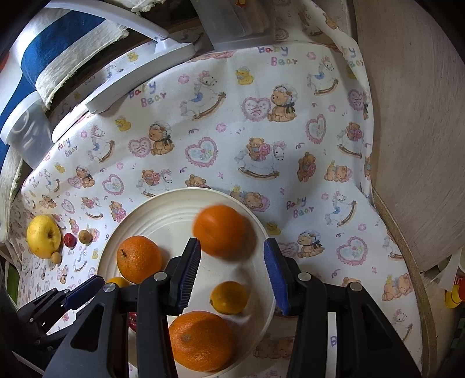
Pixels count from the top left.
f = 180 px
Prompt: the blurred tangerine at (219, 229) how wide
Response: 44 millimeters

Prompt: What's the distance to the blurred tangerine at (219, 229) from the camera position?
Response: 141 millimeters

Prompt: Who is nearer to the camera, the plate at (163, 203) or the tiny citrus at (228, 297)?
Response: The tiny citrus

